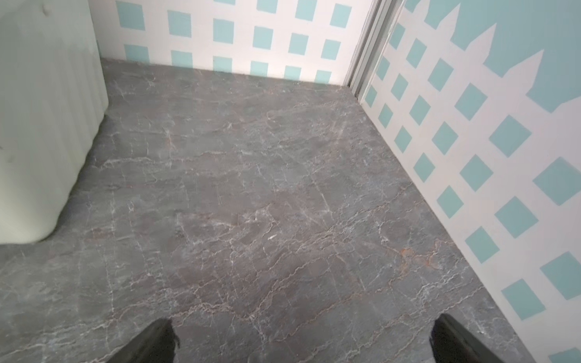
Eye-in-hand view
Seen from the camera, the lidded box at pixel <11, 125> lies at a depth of 139 millimetres.
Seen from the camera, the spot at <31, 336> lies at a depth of 152 millimetres.
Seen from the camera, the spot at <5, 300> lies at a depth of 161 millimetres.
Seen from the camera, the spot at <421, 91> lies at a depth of 386 millimetres.
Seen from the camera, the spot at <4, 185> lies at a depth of 149 millimetres.
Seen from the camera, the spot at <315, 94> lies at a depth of 439 millimetres.
